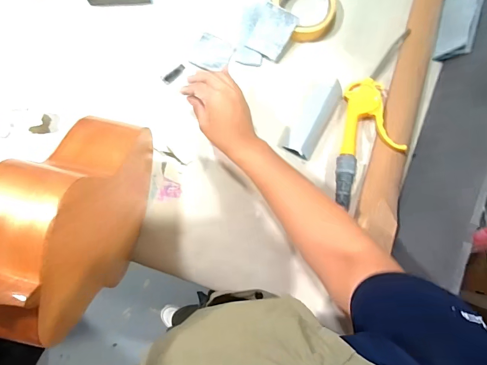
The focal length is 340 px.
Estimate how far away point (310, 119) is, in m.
0.49
